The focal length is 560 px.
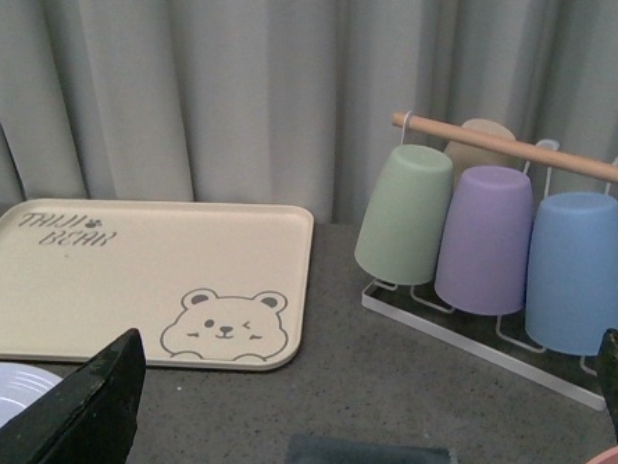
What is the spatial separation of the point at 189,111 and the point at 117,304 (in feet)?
0.794

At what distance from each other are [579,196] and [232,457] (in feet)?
1.039

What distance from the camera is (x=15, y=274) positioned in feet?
1.950

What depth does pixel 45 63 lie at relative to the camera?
2.017ft

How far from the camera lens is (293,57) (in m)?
0.593

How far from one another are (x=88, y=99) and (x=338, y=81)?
0.293m

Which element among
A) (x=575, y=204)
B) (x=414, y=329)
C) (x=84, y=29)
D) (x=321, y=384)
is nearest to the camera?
(x=575, y=204)

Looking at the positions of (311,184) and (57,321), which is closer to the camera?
(57,321)

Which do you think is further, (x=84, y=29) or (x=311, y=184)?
(x=311, y=184)

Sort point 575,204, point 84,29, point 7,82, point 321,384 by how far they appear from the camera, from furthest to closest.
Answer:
point 7,82
point 84,29
point 321,384
point 575,204

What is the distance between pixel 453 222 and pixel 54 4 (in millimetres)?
484

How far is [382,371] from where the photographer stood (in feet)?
1.556

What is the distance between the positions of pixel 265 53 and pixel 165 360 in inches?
12.89

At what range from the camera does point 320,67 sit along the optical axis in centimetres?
60.7

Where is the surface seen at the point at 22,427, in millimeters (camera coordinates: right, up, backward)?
(-38, -26, -74)

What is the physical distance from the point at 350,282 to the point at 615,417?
0.485 metres

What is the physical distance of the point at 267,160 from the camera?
65.9cm

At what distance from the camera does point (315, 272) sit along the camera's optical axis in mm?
594

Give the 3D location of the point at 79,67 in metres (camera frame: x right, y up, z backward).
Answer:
(-0.261, 0.188, -0.626)

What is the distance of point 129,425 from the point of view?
0.093m

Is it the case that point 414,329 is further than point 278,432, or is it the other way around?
point 414,329

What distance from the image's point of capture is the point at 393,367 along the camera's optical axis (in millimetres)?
477

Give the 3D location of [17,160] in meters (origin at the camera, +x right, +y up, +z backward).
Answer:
(-0.359, 0.088, -0.678)
